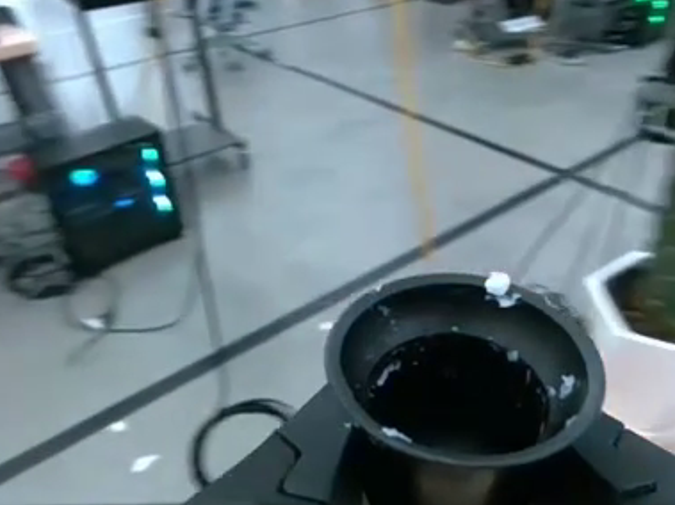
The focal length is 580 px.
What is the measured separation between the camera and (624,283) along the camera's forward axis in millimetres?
531

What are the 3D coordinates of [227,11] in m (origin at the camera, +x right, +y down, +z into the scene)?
(-0.870, -1.915, 4.713)

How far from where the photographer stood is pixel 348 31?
528.2 centimetres

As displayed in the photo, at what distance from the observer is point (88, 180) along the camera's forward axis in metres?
2.304

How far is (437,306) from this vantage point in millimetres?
88

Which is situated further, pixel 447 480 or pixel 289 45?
pixel 289 45

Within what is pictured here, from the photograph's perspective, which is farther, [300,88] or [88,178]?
[300,88]

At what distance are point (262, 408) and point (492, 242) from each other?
1400mm

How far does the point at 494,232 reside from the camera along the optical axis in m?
2.487

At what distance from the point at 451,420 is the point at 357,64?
15.339 ft

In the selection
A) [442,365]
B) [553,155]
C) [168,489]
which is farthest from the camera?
[553,155]

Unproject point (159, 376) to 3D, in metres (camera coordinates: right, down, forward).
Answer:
(-0.576, 0.404, 1.891)

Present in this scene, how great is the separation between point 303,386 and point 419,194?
1322 millimetres

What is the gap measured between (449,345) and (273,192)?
2871 mm

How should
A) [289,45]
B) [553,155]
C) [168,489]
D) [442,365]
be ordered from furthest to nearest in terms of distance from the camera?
[289,45] > [553,155] > [168,489] > [442,365]

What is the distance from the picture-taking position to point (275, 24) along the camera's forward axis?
215.08 inches

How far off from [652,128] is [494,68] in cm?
357.1

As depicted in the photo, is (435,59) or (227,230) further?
(435,59)

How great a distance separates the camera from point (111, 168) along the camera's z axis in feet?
7.658

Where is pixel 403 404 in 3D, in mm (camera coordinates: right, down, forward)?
(11, 25, 92)

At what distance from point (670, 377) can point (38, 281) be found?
2443 mm

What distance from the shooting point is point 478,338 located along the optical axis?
0.288 feet

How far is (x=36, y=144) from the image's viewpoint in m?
2.345
